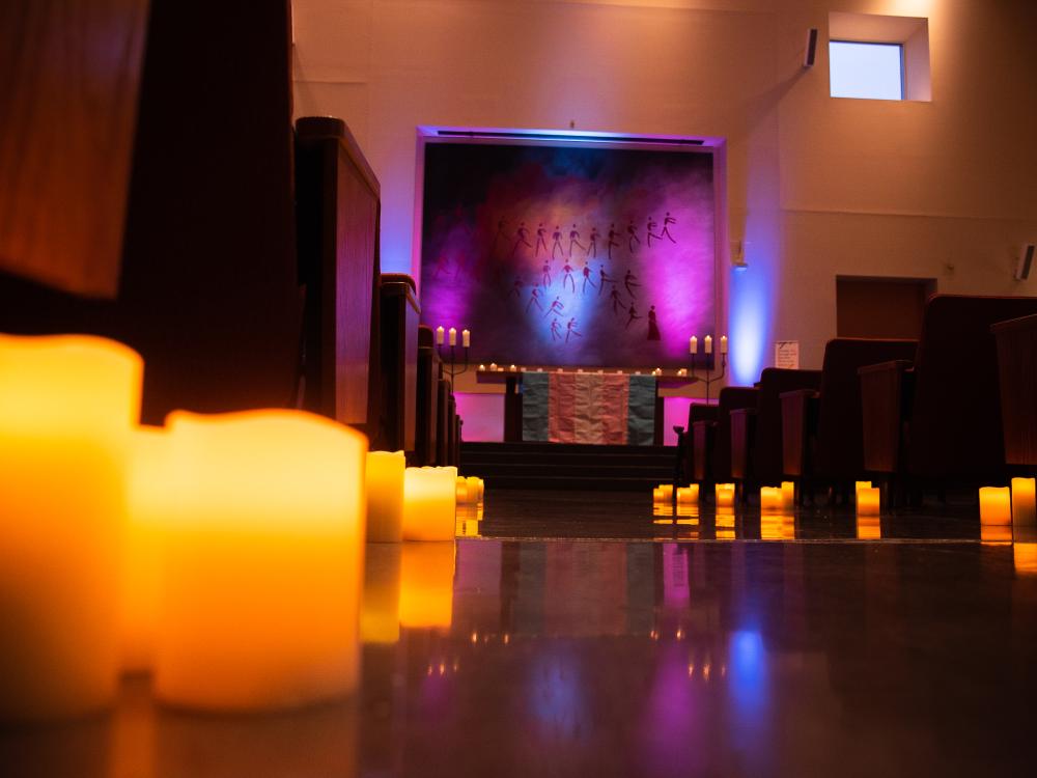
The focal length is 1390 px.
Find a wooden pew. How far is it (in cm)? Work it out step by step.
Location: (339, 275)
Opposite edges: (324, 116), (373, 446)
Span in the image = √((373 - 324)² + (446 - 116)²) = 334 px
Actual span ≈ 80.0 cm
Distance from the camera = focal length · actual span / span in the image = 1390 · 80.0 / 334 = 332.9 cm
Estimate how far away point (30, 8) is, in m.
2.66
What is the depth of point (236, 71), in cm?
310.1
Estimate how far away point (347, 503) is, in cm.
251.0
